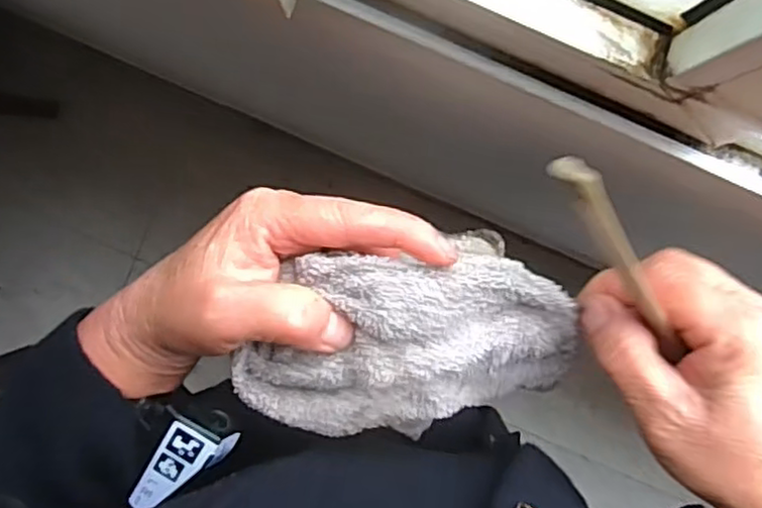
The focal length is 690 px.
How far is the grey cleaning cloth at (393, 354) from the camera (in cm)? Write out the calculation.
Opposite edges: (231, 360), (577, 327)
Physical span ≈ 14.7 cm
Span in pixels = √((577 − 231)² + (360 − 327)²) = 348 px
Distance from the camera = focal length × physical span ÷ span in pixels = 690 × 14.7 ÷ 348 = 29.1 cm
